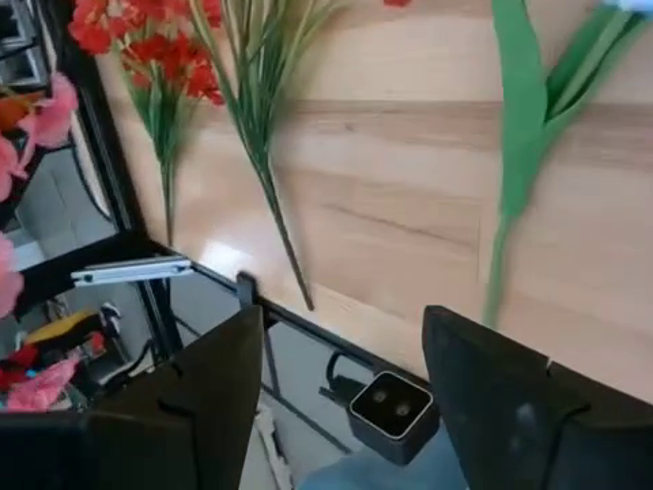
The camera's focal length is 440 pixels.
Question: Work out how much the end effector should move sideways and vertically to point at the green stem near 618,21.
Answer: Right: 3.8 in, up: 3.0 in.

Question: Along the approach direction, how far must the gripper still advance to reach the green stem near 618,21?
Answer: 2.7 in.

